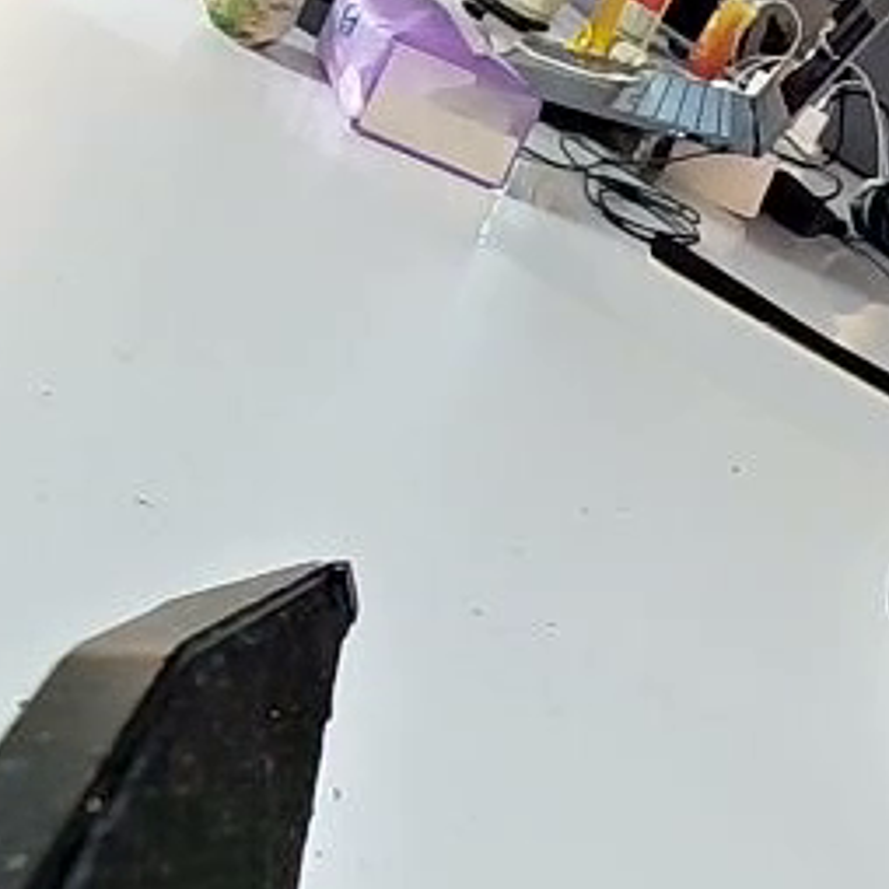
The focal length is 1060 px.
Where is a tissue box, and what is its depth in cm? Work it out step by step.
Position in the image: (414, 75)
Endpoints: (324, 29), (527, 130)
Size in pixels = √((527 − 324)² + (130 − 29)²) = 227 px
True size ≈ 13.0 cm
Distance from the camera = focal length × true size / size in pixels = 1060 × 13.0 / 227 = 60.7 cm
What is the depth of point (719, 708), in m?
0.32
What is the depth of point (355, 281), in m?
0.43
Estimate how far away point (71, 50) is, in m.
0.46
